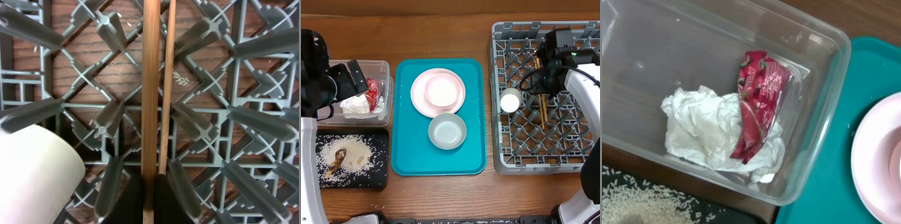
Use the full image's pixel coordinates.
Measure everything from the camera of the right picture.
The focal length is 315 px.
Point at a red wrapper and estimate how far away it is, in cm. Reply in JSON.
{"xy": [755, 103], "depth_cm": 35.1}
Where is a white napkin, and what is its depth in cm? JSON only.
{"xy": [698, 128], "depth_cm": 33.9}
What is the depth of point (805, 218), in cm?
39.7
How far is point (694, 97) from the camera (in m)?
0.341
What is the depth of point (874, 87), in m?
0.424
